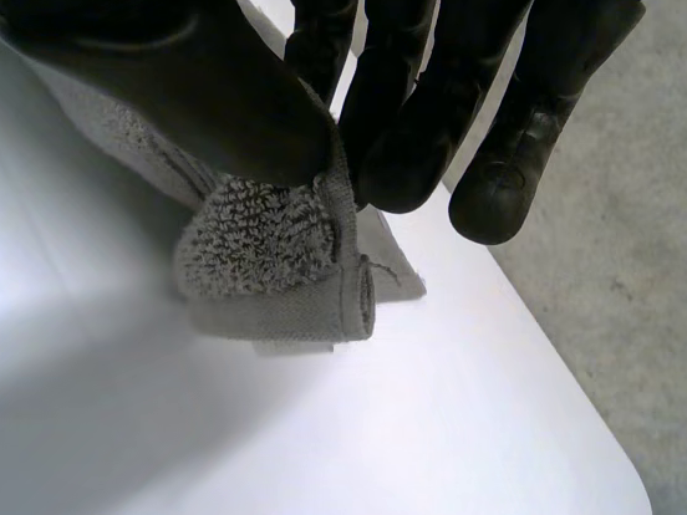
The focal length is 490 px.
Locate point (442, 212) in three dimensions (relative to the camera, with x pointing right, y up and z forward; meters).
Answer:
(0.124, 0.057, 0.618)

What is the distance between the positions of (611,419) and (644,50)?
0.443m

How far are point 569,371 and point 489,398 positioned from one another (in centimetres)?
23.6

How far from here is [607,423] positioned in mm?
630

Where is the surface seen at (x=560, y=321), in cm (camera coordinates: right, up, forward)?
(27.9, -8.2, 63.6)

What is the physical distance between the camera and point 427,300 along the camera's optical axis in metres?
0.471

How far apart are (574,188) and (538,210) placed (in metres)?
0.050

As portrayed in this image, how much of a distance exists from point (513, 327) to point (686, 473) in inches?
10.90

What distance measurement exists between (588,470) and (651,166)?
1.119ft

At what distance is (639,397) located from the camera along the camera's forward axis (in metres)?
0.607

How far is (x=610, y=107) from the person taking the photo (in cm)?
56.2

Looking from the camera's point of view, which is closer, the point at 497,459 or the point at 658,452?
the point at 497,459

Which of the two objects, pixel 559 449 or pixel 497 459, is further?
pixel 559 449

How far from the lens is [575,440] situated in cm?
53.7

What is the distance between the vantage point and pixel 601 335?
615 mm

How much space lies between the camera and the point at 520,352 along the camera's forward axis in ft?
1.826

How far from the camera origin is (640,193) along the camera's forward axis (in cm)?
56.3

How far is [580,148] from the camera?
0.586 m

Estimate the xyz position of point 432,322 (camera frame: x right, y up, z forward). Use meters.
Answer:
(0.082, -0.060, 0.454)

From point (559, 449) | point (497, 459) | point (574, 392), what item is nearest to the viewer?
point (497, 459)

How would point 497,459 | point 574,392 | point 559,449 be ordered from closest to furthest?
point 497,459 < point 559,449 < point 574,392

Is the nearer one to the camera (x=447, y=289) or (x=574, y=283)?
(x=447, y=289)
